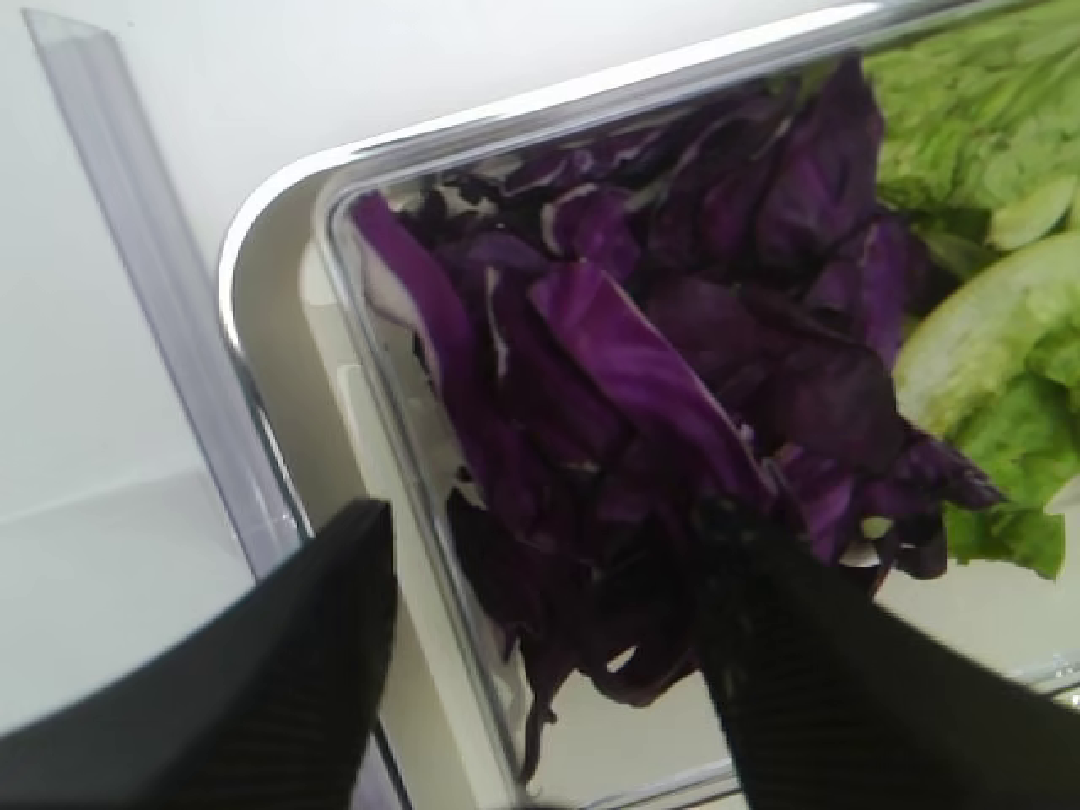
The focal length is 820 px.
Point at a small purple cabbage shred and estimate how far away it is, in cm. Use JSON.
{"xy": [653, 316], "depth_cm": 16.5}
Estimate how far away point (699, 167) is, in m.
0.157
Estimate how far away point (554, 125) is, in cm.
16.7
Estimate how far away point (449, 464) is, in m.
0.155
